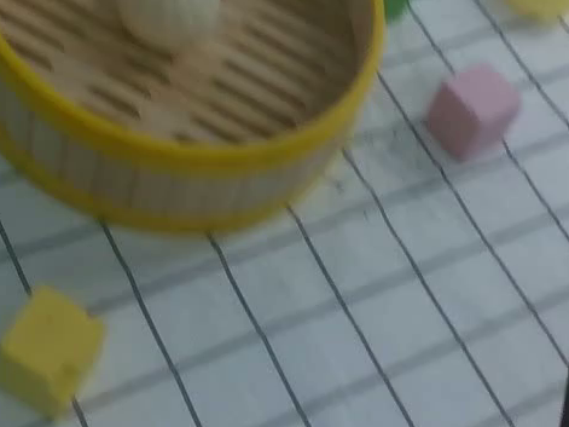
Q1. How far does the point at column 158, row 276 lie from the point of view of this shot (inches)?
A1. About 20.7 in from the camera.

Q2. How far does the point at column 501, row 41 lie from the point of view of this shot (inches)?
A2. About 26.7 in from the camera.

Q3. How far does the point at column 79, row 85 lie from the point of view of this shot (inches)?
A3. About 21.0 in from the camera.

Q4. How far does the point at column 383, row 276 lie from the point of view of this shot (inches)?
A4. About 22.2 in from the camera.

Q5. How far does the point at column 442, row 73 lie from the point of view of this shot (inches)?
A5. About 25.6 in from the camera.

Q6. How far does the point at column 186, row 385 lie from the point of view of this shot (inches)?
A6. About 19.8 in from the camera.

